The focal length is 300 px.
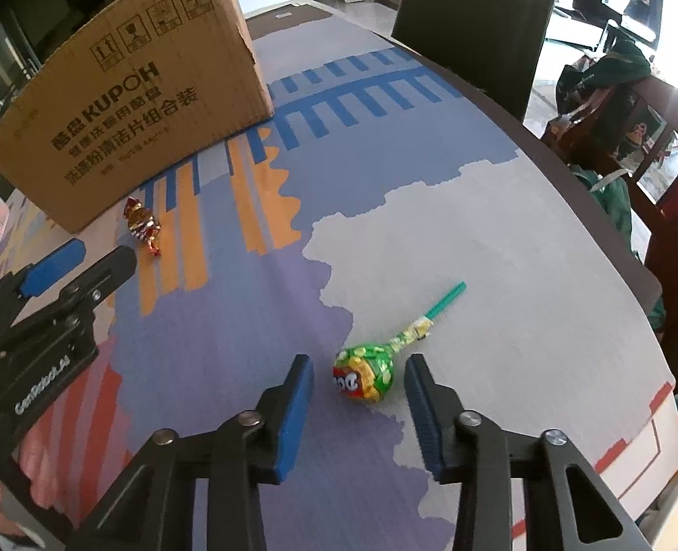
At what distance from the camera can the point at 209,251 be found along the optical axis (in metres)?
0.170

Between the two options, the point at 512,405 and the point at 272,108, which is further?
the point at 272,108

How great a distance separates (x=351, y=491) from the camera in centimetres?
10.7

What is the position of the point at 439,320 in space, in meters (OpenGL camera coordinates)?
(0.047, -0.021, -0.133)

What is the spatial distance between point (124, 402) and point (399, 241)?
194 mm

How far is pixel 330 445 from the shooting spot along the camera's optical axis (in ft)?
0.386

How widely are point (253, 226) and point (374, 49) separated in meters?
0.241

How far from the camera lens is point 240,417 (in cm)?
7.2

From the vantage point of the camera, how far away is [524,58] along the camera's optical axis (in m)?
0.358

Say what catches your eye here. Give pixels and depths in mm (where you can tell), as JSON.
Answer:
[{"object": "green lollipop", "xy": [367, 372], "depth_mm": 107}, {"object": "dark chair", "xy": [470, 18]}, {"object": "tablecloth", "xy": [475, 220], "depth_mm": 152}, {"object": "box", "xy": [133, 90]}, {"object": "candy", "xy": [142, 226], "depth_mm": 171}]

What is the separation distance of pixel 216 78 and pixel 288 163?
85 mm

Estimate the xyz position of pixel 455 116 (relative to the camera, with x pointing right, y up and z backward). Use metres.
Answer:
(0.086, 0.122, -0.189)

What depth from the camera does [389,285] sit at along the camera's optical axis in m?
0.144

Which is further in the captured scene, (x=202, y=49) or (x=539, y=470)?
(x=202, y=49)

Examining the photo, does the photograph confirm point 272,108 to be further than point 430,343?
Yes

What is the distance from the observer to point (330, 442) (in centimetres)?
11.8

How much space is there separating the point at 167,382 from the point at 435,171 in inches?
7.98

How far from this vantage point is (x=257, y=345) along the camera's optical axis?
14.2 centimetres
